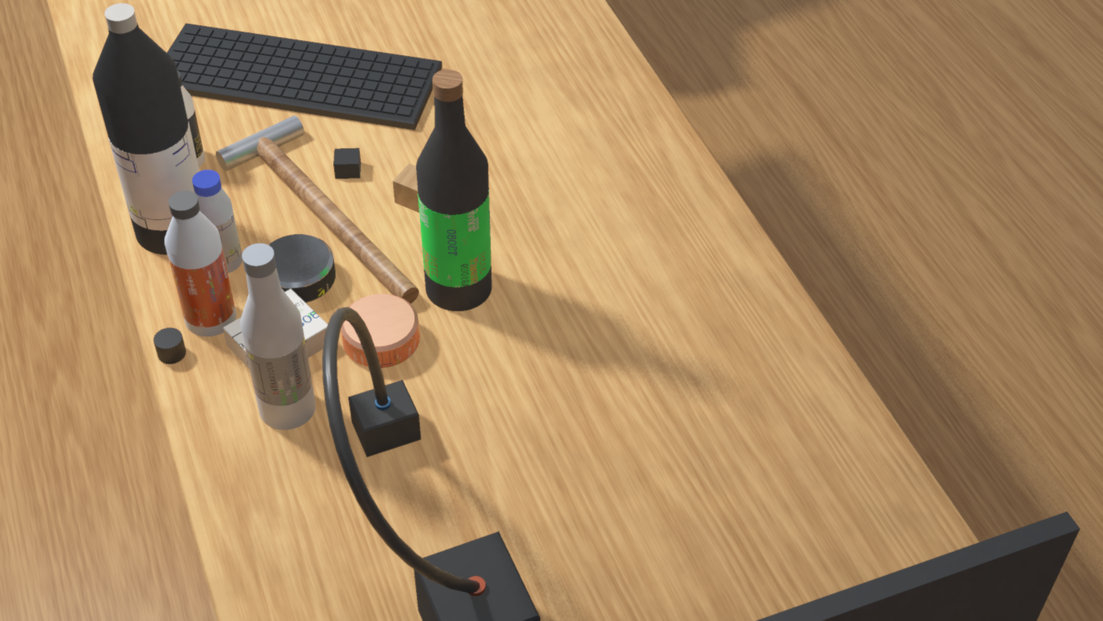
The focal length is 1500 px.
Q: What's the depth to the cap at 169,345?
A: Roughly 1.62 metres from the viewpoint.
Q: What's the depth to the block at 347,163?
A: Roughly 1.82 metres from the viewpoint.
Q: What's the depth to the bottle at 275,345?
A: Roughly 1.48 metres from the viewpoint.
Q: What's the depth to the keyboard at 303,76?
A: Roughly 1.94 metres from the viewpoint.
